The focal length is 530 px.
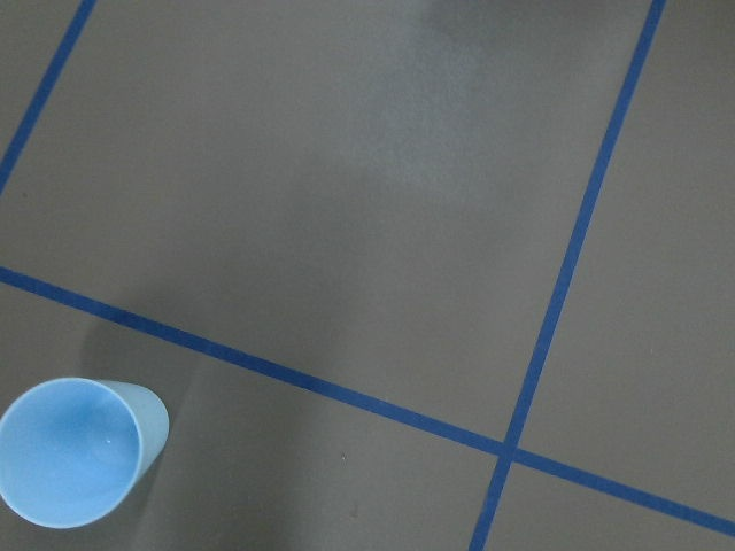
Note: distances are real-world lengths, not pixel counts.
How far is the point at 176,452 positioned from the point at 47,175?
0.213 meters

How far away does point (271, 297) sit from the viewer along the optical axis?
372 millimetres

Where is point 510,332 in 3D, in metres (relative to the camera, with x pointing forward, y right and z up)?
(0.381, 0.103, -0.042)

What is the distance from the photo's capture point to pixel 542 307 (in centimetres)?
38.4

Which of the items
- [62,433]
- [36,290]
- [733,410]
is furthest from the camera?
[733,410]

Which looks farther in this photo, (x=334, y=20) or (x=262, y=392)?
(x=334, y=20)

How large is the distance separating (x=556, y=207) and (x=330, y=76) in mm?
193

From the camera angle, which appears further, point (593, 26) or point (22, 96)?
point (593, 26)

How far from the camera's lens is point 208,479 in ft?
1.173

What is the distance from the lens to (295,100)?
15.25 inches

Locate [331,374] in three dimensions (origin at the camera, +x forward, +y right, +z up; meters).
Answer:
(0.370, -0.025, -0.071)

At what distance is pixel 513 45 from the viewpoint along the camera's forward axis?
0.403m

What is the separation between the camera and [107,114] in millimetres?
378

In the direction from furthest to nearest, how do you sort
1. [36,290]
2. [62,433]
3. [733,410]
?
[733,410], [36,290], [62,433]

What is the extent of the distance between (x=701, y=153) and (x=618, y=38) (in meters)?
0.109

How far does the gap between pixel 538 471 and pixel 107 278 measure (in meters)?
0.329

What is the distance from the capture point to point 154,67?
0.383 meters

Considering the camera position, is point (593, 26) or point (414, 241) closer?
point (414, 241)

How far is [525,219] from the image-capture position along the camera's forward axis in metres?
0.390

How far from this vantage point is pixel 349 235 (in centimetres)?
38.0

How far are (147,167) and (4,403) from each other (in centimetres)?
18.7

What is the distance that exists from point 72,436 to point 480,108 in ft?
1.198

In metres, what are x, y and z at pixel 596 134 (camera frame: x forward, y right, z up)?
(0.400, 0.173, 0.105)
